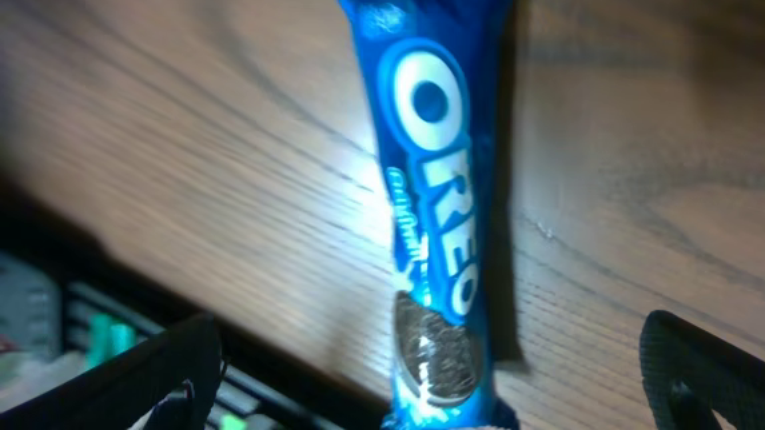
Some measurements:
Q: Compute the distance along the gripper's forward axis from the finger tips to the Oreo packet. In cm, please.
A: Along the tool axis, the Oreo packet sits beyond the tool tip by 6.4 cm.
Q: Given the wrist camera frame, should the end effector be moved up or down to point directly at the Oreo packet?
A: To point straight at the Oreo packet, the robot's hand shifts in its camera picture up.
